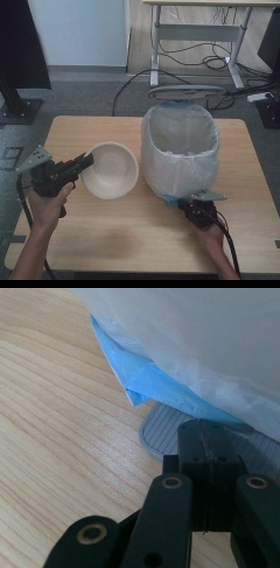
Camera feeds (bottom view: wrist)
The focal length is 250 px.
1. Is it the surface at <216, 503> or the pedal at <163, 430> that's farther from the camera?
pedal at <163, 430>
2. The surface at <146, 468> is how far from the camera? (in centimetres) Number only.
12.8
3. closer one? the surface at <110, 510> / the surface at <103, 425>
surface at <110, 510>
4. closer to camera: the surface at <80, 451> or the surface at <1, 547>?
surface at <1, 547>
